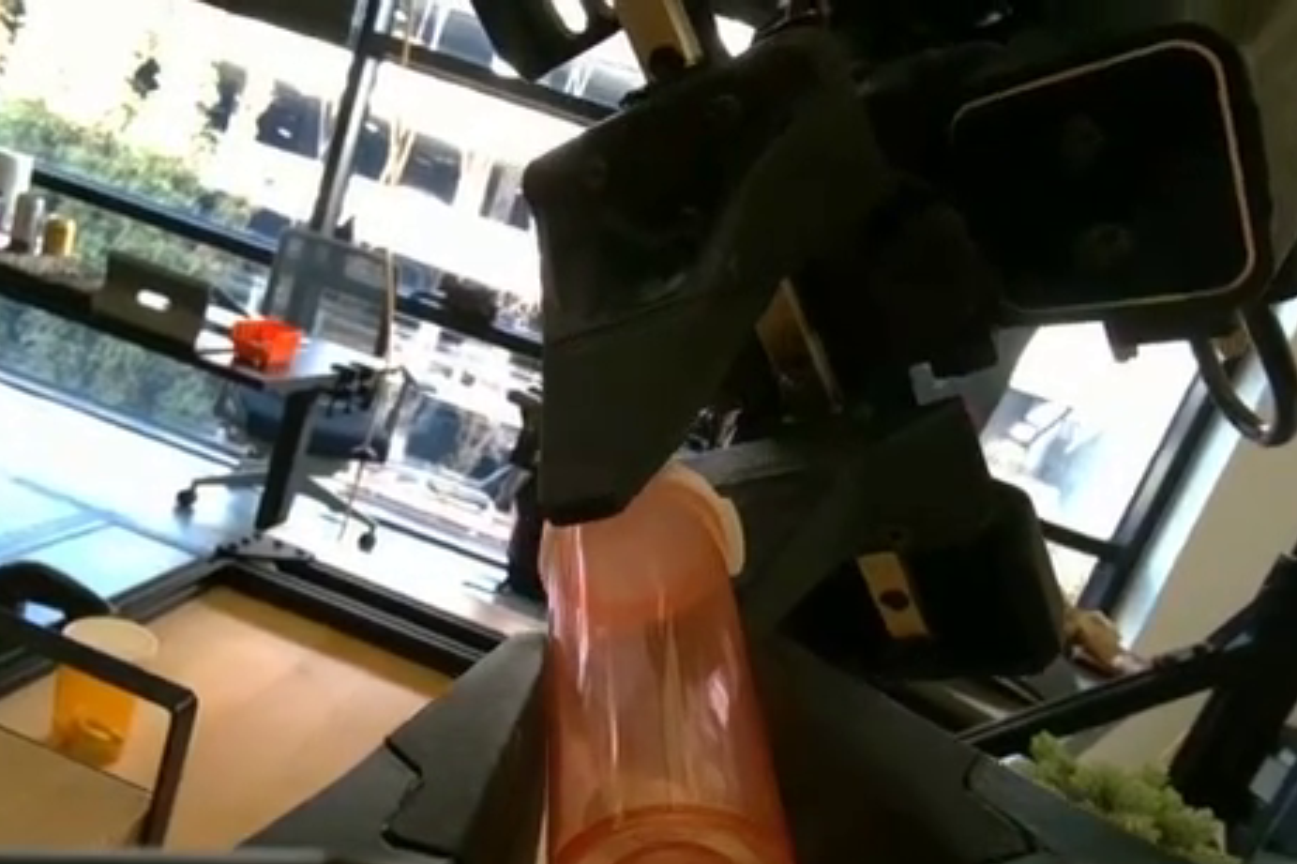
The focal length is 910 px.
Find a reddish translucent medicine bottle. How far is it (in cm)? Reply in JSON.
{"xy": [659, 738], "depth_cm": 8.9}
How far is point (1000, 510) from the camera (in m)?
0.196
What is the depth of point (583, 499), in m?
0.126
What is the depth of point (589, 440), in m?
0.132
